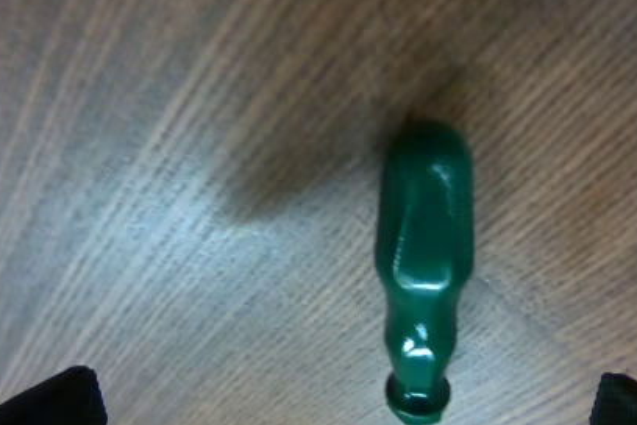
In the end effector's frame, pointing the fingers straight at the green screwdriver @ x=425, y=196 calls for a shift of 1.4 centimetres to the right and 3.5 centimetres up.
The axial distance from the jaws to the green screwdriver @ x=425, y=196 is 1.3 centimetres.
